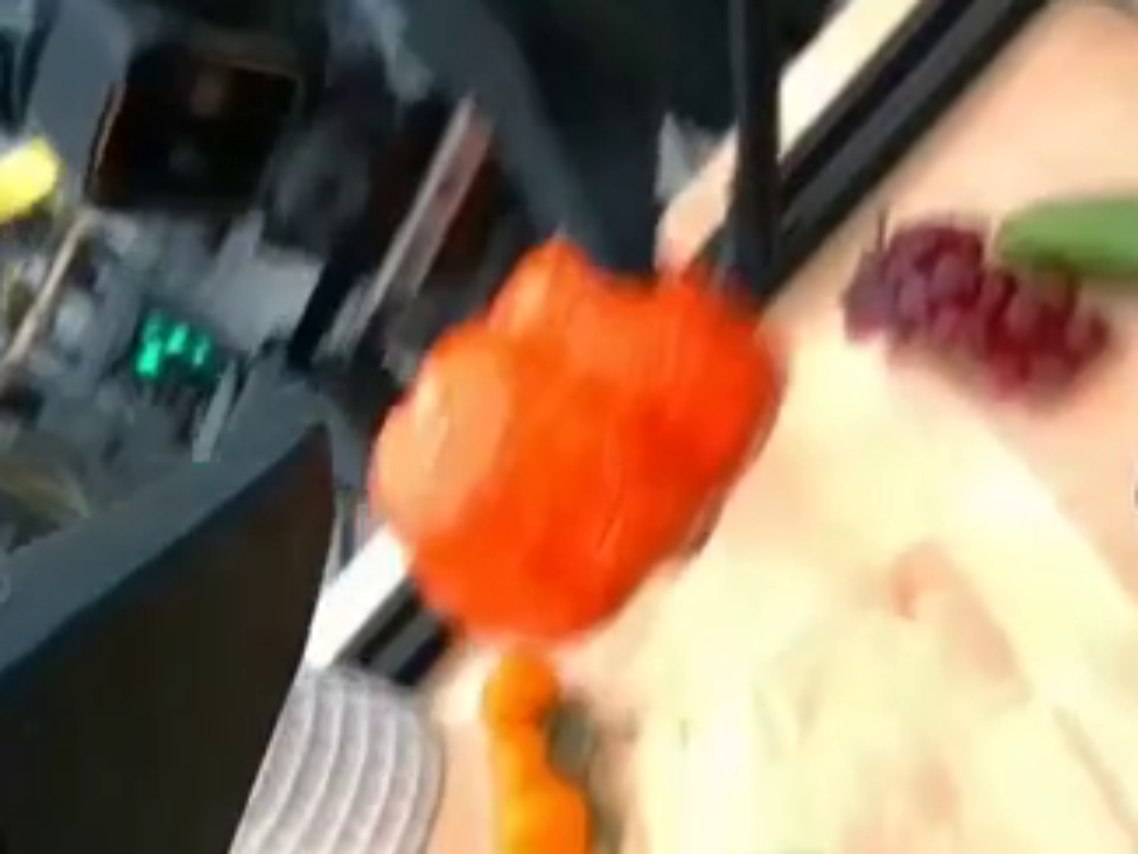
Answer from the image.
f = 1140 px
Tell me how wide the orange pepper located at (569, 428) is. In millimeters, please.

55 millimeters

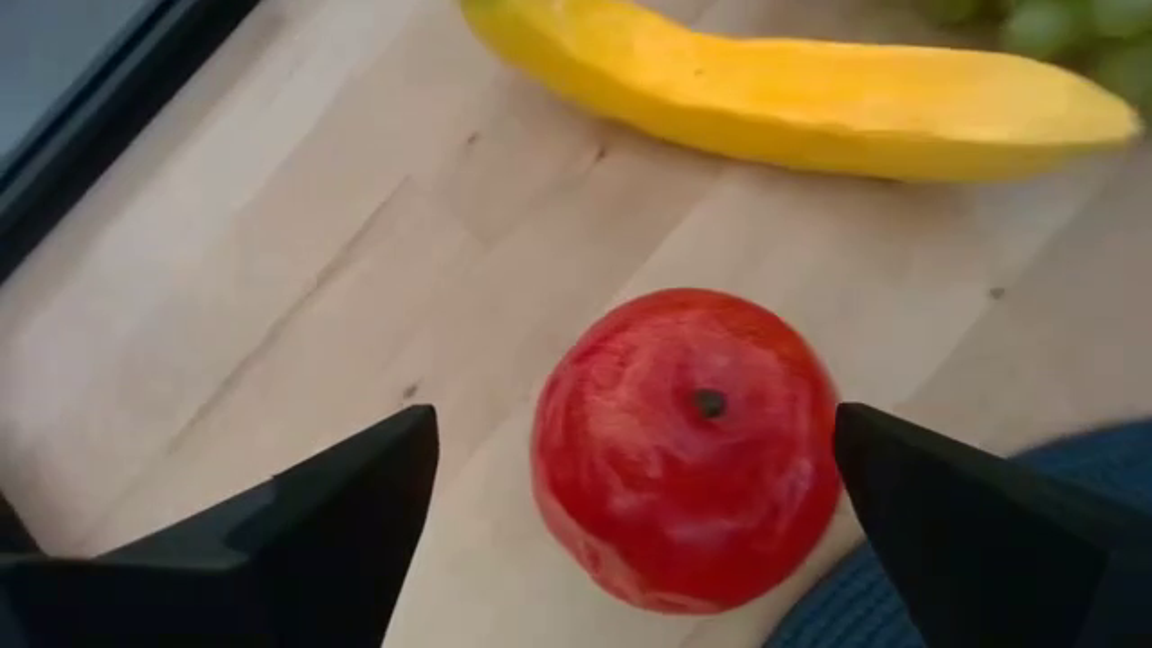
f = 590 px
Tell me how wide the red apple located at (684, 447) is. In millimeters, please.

71 millimeters

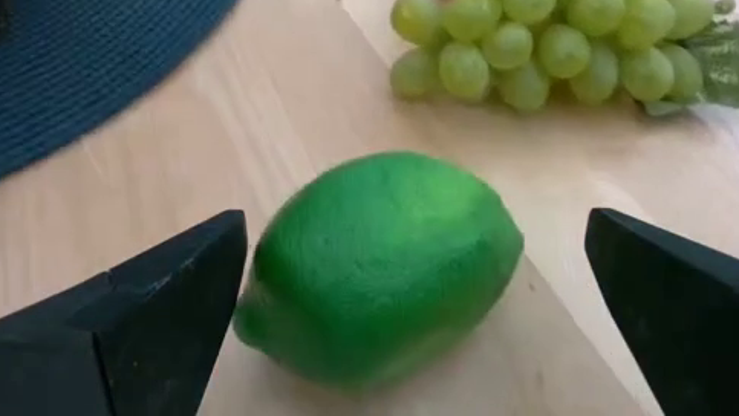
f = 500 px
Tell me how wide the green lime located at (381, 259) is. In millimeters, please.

50 millimeters

